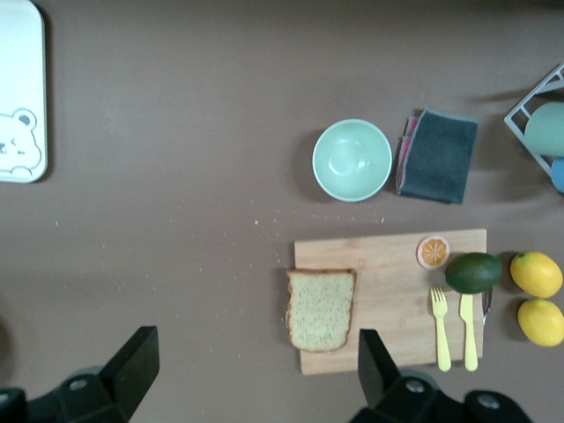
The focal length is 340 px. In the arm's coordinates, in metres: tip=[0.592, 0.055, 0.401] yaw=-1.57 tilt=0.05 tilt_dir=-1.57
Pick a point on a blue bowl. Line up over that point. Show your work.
Blue bowl: at (351, 160)
Going straight down, the gripper lands at: (263, 221)
Error right in the image ≈ 0.141 m
Error up in the image ≈ 0.098 m
Image right, in the arm's axes = (cos(yaw), sin(yaw)) = (cos(-1.57), sin(-1.57)) = (0.001, -1.000)
Image up, in the arm's axes = (-sin(yaw), cos(yaw)) = (1.000, 0.001)
Move = error right * image right + error up * image up = 0.141 * (0.001, -1.000) + 0.098 * (1.000, 0.001) = (0.098, -0.141) m
Target = tip + move = (0.592, 0.055) + (0.098, -0.141) = (0.690, -0.086) m
Length of the move = sqrt(0.098^2 + (-0.141)^2) = 0.172 m
Lined up already (within 0.02 m)? 0.172 >= 0.02, so no
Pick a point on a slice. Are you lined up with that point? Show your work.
Slice: at (320, 306)
Going straight down, the gripper lands at: (263, 221)
Error right in the image ≈ 0.091 m
Error up in the image ≈ -0.138 m
Image right, in the arm's axes = (cos(yaw), sin(yaw)) = (cos(-1.57), sin(-1.57)) = (0.001, -1.000)
Image up, in the arm's axes = (-sin(yaw), cos(yaw)) = (1.000, 0.001)
Move = error right * image right + error up * image up = 0.091 * (0.001, -1.000) + (-0.138) * (1.000, 0.001) = (-0.138, -0.091) m
Target = tip + move = (0.592, 0.055) + (-0.138, -0.091) = (0.454, -0.036) m
Length of the move = sqrt((-0.138)^2 + (-0.091)^2) = 0.165 m
Lined up (within 0.02 m)? 0.165 >= 0.02, so no
